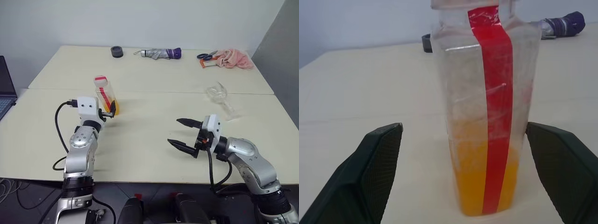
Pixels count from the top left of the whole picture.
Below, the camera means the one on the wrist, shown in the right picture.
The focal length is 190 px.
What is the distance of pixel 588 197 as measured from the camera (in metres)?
0.06

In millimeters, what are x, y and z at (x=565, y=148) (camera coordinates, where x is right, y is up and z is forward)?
(44, -13, 69)

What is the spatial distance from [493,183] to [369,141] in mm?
84

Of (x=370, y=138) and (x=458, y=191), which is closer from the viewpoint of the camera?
(x=370, y=138)

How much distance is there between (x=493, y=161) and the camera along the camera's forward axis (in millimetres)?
107

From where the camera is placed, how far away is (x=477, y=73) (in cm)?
8.3

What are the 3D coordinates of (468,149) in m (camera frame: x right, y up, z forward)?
(0.011, -0.020, 0.103)

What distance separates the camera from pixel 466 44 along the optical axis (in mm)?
74

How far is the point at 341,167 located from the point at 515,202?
132 millimetres

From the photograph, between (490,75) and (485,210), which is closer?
(490,75)

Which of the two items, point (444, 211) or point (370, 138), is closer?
point (370, 138)

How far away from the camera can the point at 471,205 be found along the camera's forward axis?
0.441 feet

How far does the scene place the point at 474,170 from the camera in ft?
0.37

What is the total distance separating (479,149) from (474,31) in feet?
0.20

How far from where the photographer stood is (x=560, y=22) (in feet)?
1.51

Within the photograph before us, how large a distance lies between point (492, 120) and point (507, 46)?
0.04m

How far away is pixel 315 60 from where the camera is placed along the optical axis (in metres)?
0.57
